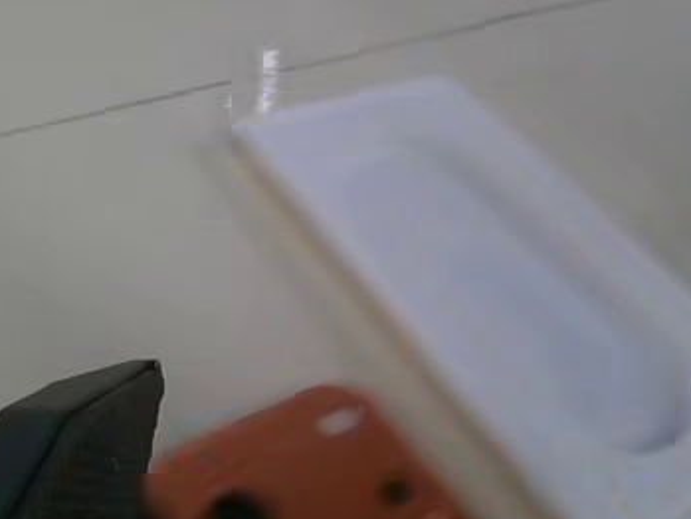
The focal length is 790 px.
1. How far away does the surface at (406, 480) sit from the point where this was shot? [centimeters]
Close to 16.3 cm.
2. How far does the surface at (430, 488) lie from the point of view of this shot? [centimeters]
Approximately 16.3 cm.
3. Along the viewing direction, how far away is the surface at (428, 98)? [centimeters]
Maybe 27.5 cm.
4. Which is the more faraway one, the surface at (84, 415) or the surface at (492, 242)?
The surface at (492, 242) is further away.
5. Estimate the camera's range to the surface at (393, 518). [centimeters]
I'd say 15.6 cm.
